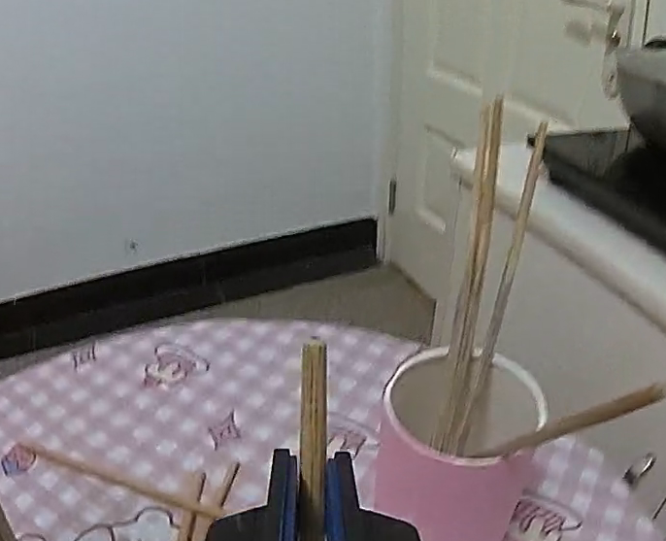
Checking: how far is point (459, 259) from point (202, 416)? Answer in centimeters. 38.9
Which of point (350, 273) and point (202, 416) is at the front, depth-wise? point (202, 416)
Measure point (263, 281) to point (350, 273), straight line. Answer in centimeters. 27.9
